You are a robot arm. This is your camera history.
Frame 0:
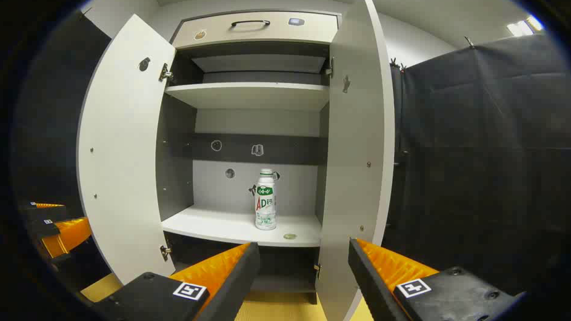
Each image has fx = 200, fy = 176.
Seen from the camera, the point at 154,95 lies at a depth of 39.4 cm.
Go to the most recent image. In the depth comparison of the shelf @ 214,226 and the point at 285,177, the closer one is the shelf @ 214,226.
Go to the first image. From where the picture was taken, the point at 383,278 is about 7.8 cm away.
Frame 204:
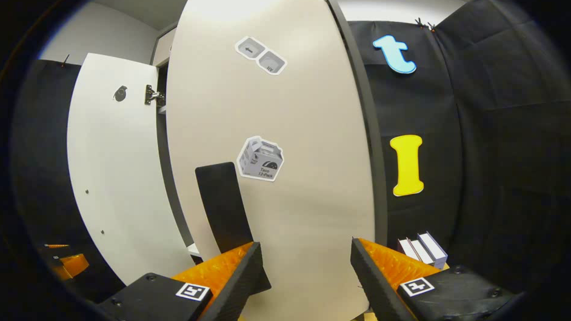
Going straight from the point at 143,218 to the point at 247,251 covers 37.8 cm.
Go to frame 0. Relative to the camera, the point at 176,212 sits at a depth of 58.5 cm.
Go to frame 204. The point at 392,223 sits 82.0 cm from the camera.
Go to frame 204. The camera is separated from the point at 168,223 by 41.8 cm.
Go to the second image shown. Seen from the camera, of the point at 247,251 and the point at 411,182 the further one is the point at 411,182.
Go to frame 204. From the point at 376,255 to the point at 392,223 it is 89.6 cm.
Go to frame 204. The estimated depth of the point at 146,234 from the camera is 34.2 cm.
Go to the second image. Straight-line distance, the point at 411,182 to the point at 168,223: 98.2 cm.
